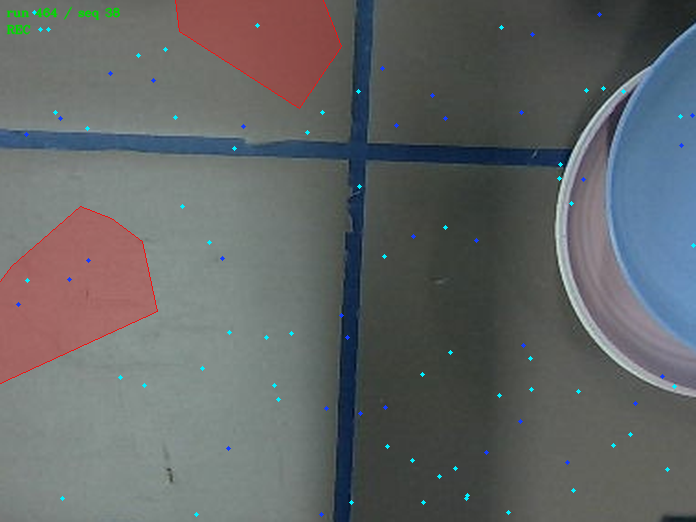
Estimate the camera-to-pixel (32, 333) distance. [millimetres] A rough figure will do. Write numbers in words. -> Four hundred ninety millimetres.
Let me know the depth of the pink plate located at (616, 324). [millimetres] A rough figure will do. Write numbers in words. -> Four hundred ninety-five millimetres.
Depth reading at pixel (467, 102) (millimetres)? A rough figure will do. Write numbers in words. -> Four hundred eighty-five millimetres.
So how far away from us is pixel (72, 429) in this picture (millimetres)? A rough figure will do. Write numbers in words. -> Five hundred one millimetres.
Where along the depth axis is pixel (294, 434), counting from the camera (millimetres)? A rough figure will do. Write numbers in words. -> Five hundred ten millimetres.
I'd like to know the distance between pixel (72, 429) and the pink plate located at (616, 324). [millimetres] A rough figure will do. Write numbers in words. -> Three hundred twenty-two millimetres.
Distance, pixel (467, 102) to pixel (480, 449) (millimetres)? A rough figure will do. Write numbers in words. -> Two hundred seven millimetres.
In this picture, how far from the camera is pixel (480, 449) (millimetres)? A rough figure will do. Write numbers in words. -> Five hundred nineteen millimetres.
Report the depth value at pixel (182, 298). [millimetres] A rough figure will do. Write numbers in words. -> Four hundred ninety-two millimetres.
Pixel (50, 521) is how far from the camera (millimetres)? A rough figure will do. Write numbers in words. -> Five hundred nine millimetres.
